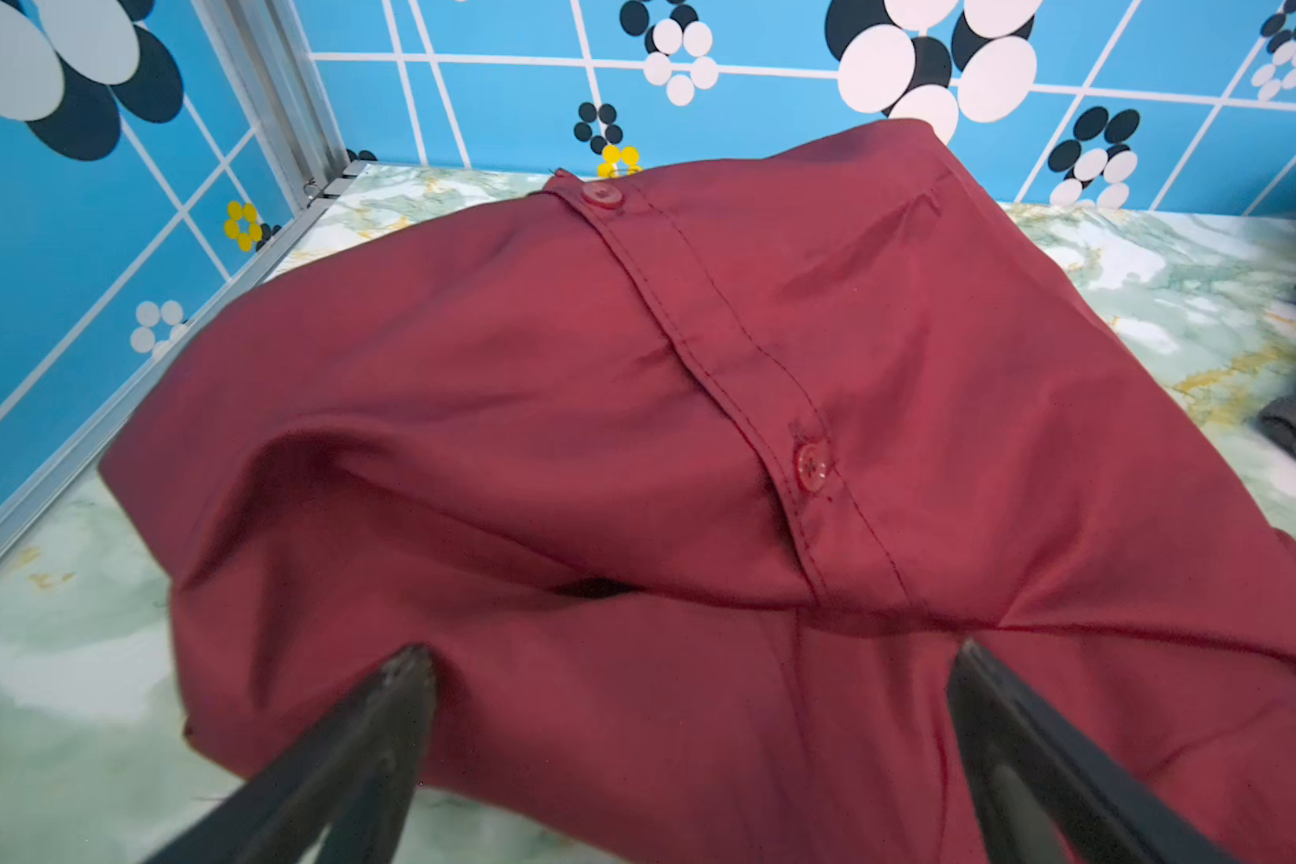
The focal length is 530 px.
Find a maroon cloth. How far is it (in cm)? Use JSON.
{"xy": [510, 409], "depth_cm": 11.2}
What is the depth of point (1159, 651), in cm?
15.1
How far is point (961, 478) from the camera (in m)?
0.157
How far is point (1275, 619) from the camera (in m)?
0.146
